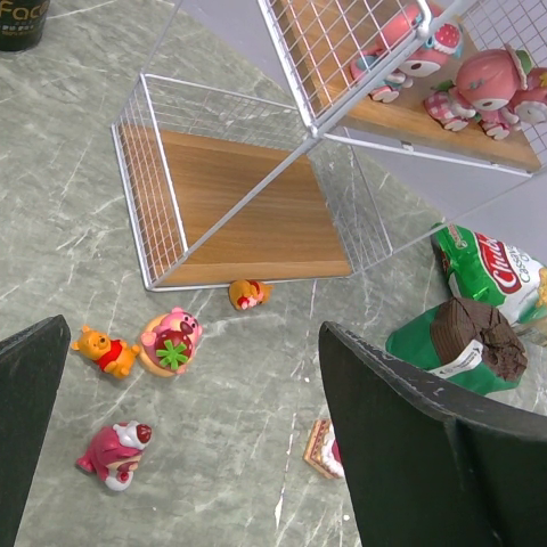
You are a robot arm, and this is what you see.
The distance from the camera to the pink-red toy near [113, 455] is 31.4cm.
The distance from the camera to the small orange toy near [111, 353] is 36.9cm.
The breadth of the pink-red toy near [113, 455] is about 3.6cm.
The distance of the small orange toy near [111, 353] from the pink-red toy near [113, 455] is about 8.4cm.
